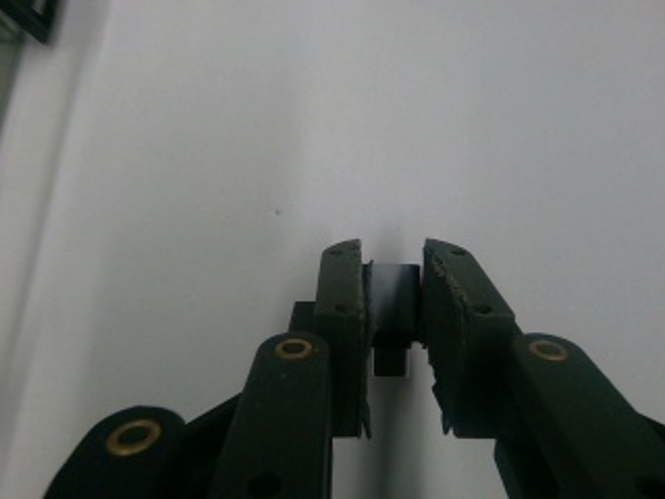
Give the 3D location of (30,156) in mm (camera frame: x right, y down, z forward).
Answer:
(-89, -27, 137)

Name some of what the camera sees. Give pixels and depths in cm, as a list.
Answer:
- white table (412, 115): 13.6 cm
- small black block (393, 287): 9.6 cm

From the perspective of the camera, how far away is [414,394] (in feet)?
0.388

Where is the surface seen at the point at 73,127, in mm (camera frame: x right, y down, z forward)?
(-78, -37, 139)

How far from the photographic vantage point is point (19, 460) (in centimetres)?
11.9

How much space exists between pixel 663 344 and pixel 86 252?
16.3cm

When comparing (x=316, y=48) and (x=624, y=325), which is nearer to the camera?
(x=624, y=325)

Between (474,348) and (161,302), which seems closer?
(474,348)

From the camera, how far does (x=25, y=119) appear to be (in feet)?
0.459

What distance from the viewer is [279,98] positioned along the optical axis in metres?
0.139

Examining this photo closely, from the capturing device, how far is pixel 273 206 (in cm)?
13.1

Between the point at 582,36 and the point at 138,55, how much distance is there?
0.142 metres

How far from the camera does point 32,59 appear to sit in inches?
5.67

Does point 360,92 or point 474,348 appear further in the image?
point 360,92

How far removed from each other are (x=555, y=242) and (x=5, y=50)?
0.577 ft

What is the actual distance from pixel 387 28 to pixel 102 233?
107 mm

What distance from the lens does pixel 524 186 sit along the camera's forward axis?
0.130m

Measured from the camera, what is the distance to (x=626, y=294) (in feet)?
0.402
